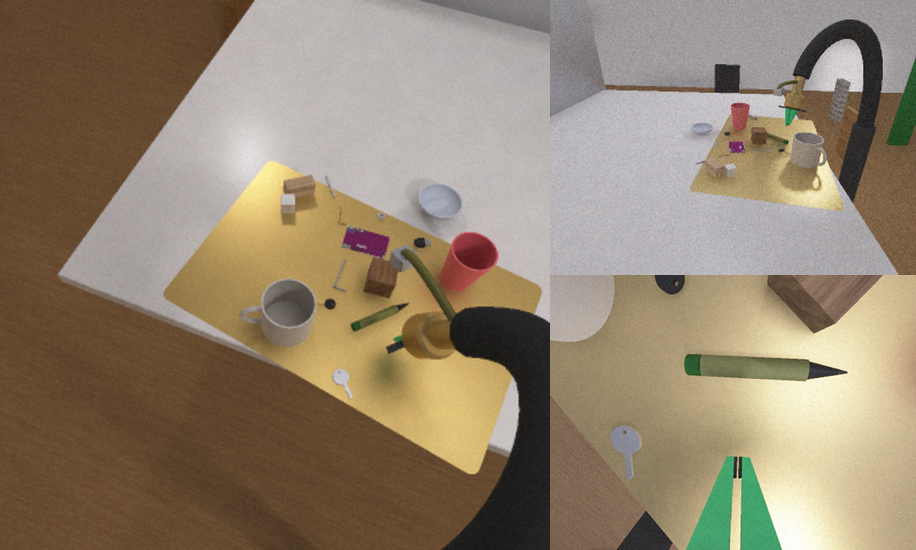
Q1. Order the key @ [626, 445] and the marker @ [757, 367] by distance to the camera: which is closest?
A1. The marker.

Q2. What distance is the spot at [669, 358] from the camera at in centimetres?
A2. ~17.8 centimeters.

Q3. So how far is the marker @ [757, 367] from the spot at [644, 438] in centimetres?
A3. ~12.1 centimeters.

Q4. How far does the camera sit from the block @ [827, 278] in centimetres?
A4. ~11.1 centimeters.

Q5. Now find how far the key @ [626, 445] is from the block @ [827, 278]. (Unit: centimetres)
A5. ~19.3 centimeters.

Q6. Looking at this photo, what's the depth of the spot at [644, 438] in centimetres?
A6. ~19.7 centimeters.

